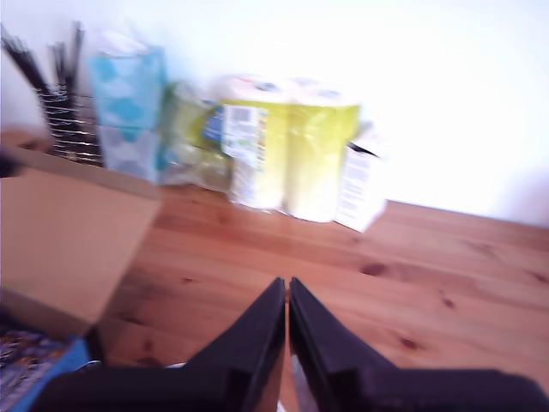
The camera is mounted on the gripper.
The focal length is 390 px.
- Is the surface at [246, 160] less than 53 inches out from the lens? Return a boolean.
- True
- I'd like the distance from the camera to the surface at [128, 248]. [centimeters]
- 40.6 centimeters.
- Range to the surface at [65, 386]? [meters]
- 0.054 meters.
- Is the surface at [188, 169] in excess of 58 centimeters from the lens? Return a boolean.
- True
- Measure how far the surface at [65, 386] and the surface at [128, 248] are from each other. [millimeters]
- 375 millimeters.
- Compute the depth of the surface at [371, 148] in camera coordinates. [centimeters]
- 59.6 centimeters.
